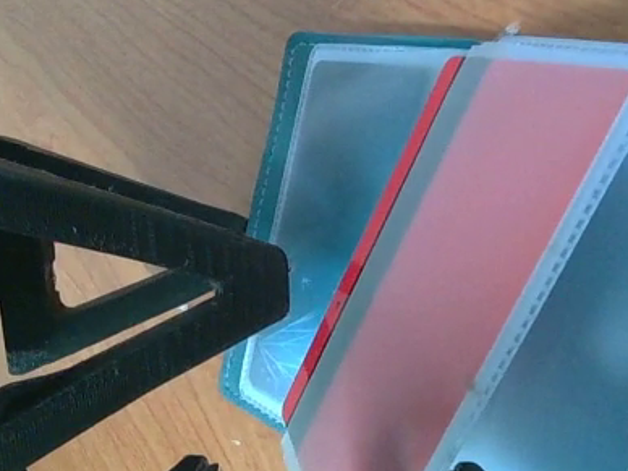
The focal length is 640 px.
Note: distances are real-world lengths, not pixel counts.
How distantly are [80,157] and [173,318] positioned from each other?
17.5cm

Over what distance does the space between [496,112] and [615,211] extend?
1.18 inches

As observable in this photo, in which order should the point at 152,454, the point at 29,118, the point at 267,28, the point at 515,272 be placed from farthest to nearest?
1. the point at 29,118
2. the point at 152,454
3. the point at 267,28
4. the point at 515,272

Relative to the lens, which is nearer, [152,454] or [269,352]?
[269,352]

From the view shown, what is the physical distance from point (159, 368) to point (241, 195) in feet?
0.271

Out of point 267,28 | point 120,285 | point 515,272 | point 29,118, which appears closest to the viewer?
point 515,272

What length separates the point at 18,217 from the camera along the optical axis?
0.349 feet

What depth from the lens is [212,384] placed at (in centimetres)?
19.7

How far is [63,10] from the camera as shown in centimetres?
30.3

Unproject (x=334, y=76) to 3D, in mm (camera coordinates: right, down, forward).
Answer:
(5, -39, 160)

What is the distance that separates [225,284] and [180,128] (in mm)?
112

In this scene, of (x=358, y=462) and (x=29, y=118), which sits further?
(x=29, y=118)

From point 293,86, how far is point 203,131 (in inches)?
2.08

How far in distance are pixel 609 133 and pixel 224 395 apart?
13.7 centimetres

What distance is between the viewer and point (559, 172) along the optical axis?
90 millimetres

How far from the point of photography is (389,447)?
10.2 centimetres

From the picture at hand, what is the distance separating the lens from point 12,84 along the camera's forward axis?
34.2cm

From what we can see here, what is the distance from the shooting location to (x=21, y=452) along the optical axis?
11.0cm

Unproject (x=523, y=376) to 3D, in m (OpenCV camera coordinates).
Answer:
(0.040, 0.027, 0.119)

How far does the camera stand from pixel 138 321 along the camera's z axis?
0.178 m

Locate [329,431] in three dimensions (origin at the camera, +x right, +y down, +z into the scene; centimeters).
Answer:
(0.3, 3.6, 11.6)

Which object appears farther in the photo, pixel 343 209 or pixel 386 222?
pixel 343 209

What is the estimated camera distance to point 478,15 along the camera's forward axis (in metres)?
0.142
